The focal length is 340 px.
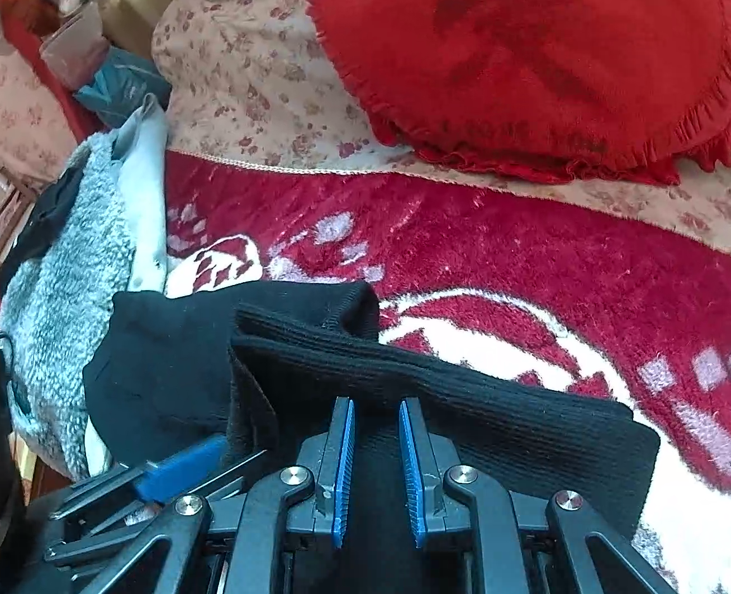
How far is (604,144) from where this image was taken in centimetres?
19.5

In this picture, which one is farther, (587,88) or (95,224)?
(95,224)

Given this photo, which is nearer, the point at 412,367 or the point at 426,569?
the point at 426,569

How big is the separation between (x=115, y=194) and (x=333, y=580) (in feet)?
1.57

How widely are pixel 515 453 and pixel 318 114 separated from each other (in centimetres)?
44.9

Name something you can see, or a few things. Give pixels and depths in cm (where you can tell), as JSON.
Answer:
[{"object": "grey fleecy cloth", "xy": [71, 282]}, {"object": "pants", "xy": [480, 399], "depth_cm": 11.1}]

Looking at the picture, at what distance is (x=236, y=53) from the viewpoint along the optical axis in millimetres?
429

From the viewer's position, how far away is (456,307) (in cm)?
16.9

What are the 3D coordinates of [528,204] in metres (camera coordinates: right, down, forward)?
(0.103, -0.060, 0.196)

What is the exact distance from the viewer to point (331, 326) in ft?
0.51

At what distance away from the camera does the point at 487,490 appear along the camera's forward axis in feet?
0.23

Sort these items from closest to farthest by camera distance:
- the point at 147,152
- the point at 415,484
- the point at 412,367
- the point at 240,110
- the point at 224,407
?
1. the point at 415,484
2. the point at 412,367
3. the point at 224,407
4. the point at 147,152
5. the point at 240,110

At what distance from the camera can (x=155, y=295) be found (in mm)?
263

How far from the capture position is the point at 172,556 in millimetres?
48

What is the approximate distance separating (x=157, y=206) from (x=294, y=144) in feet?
0.67

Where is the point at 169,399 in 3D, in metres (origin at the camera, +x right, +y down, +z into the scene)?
(-0.127, 0.064, 0.189)

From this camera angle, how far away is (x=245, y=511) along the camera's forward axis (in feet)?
0.21

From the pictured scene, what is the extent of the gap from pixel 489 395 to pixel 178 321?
206mm
